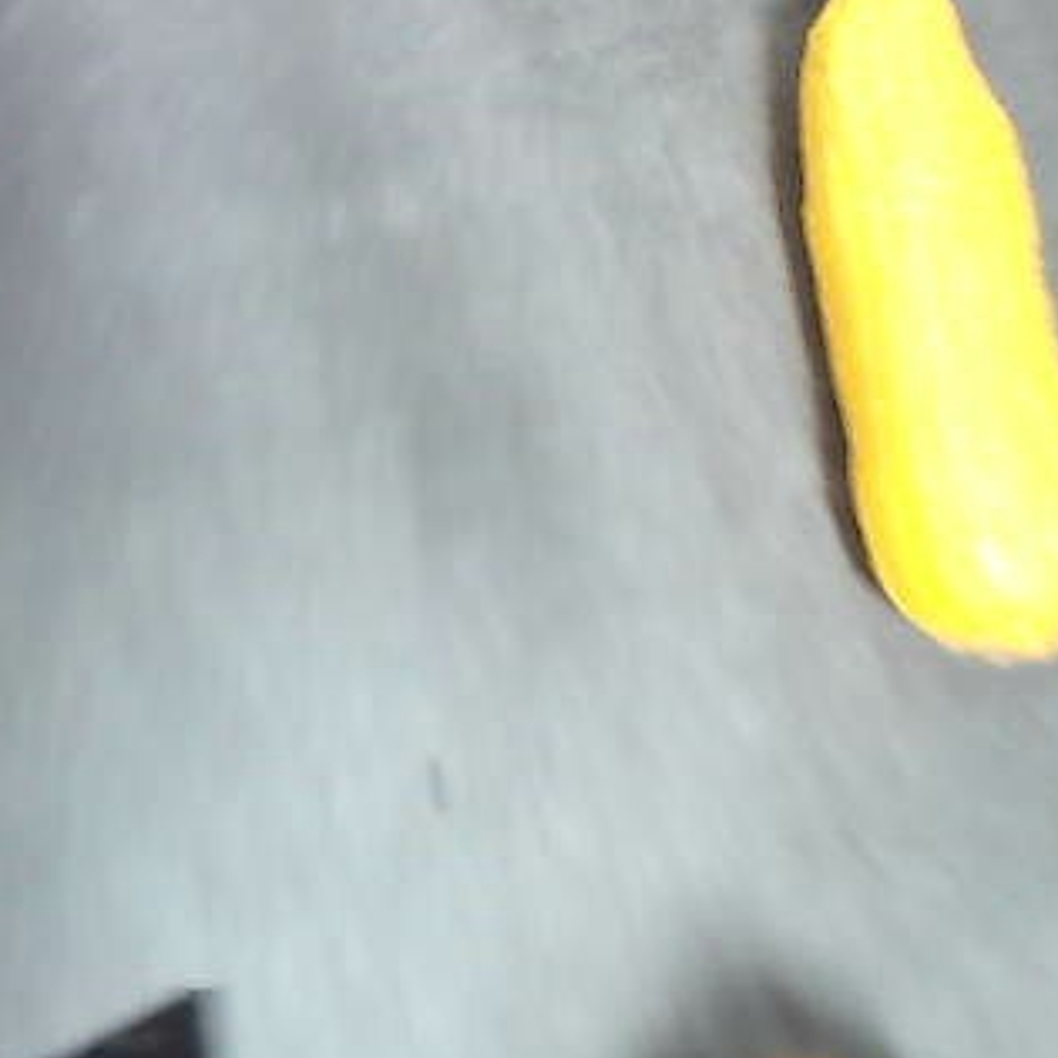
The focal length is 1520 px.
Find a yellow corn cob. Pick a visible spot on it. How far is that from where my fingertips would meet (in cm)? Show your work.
Where the fingertips would meet: at (692, 1032), depth ≈ 13.3 cm
Yellow corn cob: at (972, 438), depth ≈ 28.3 cm
Ahead = object depth - fingertip depth = 28.3 - 13.3 = 15.0 cm
Right of the fingertips ≈ 5.2 cm
Down from the fingertips ≈ -8.0 cm
Straight-line distance = sqrt(ahead^2 + right^2 + down^2) = sqrt(15.0^2 + 5.2^2 + (-8.0)^2) = 17.8 cm
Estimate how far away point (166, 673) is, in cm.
26.6
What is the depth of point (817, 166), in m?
0.300
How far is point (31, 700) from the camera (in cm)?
25.8
